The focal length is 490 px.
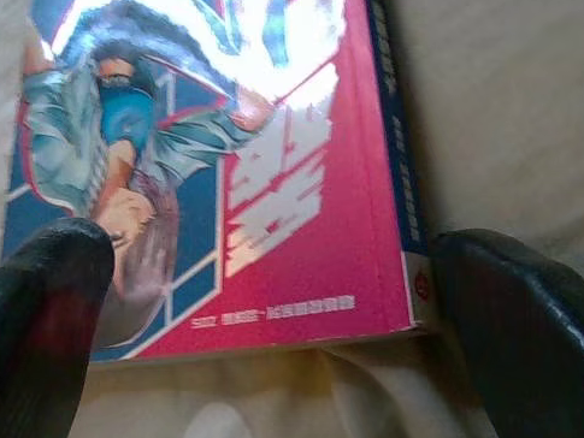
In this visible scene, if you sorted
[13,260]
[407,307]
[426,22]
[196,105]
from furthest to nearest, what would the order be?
1. [196,105]
2. [426,22]
3. [407,307]
4. [13,260]

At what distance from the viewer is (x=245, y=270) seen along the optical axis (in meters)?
0.121

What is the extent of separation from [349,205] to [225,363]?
0.053 m

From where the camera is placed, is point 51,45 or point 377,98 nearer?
point 377,98

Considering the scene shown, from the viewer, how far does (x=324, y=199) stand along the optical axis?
113 millimetres

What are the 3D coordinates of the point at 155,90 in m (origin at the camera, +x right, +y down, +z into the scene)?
(-0.045, -0.042, 0.154)

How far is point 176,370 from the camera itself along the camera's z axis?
0.433 ft

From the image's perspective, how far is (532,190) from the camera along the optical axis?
98 mm

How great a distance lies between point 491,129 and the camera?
0.346ft

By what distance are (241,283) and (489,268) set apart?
6.0 cm

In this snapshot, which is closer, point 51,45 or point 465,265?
point 465,265

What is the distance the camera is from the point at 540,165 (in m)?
0.099

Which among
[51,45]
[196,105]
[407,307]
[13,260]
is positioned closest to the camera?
[13,260]

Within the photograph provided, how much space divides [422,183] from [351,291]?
0.099 feet

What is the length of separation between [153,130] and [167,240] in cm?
3.8

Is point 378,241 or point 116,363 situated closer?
point 378,241

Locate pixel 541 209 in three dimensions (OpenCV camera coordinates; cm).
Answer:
(4.9, -0.2, 9.7)

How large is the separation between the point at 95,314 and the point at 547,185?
0.092 meters

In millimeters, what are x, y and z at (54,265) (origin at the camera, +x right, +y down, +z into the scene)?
(-37, 7, 73)

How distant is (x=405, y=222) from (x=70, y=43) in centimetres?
15.1

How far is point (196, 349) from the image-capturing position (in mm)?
123

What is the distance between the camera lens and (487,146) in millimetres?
105

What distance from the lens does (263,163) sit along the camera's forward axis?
4.95 inches
